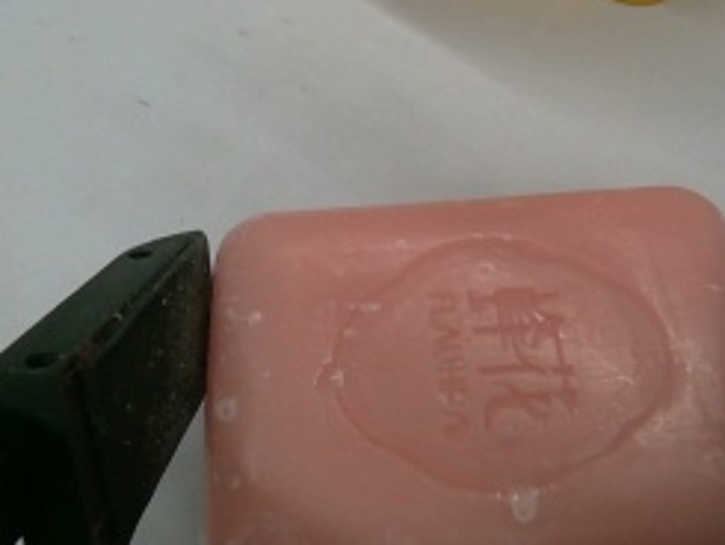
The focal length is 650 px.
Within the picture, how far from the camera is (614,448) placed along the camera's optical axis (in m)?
0.070

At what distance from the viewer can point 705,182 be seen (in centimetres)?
12.4

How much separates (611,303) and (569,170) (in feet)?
0.190

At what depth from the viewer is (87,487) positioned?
0.068 meters

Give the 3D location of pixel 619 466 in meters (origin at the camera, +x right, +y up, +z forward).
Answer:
(0.028, -0.021, 0.069)

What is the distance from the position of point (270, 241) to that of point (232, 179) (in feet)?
0.168

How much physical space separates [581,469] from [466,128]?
0.082 meters

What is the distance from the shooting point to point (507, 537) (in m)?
0.068

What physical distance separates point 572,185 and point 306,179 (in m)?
0.053

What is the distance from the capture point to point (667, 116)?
0.130 m

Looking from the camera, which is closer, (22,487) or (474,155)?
(22,487)

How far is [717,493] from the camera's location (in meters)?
0.068

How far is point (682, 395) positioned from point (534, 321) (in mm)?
19

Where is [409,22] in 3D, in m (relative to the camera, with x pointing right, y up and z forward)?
(0.011, 0.057, 0.145)

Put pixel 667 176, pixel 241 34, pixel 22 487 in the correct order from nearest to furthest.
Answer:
pixel 22 487, pixel 667 176, pixel 241 34

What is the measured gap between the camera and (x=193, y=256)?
8.8cm

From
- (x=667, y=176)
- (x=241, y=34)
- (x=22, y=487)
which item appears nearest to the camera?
(x=22, y=487)

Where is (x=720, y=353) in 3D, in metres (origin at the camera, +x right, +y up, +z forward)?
(0.043, -0.010, 0.073)

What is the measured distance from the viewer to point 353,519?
2.75 inches

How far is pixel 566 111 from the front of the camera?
0.132 meters

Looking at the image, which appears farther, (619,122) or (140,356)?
(619,122)

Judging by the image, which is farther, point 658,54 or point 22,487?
point 658,54
